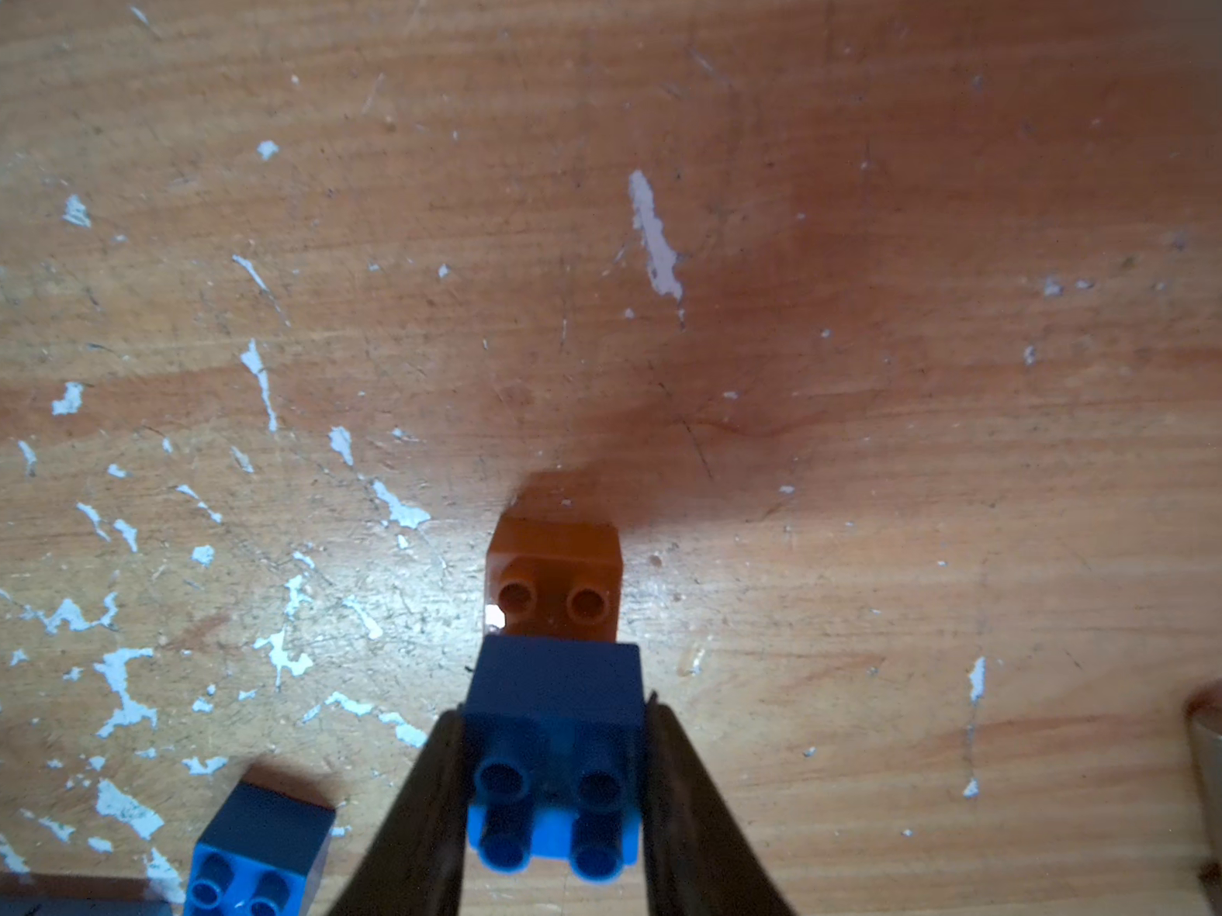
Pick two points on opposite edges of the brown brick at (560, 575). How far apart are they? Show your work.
Actual size ~ 3.1 cm
Endpoints: (486, 569), (621, 580)
Apparent size = sqrt((621 - 486)**2 + (580 - 569)**2) = 135 px
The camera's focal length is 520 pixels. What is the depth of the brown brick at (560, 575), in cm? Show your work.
Distance = focal length * actual size / apparent size = 520 * 3.1 / 135 = 11.9 cm
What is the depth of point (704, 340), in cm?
12.6
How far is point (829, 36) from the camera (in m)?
0.111
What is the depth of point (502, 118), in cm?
11.8
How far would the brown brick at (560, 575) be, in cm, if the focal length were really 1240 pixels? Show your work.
Distance = focal length * actual size / apparent size = 1240 * 3.1 / 135 = 28.5 cm
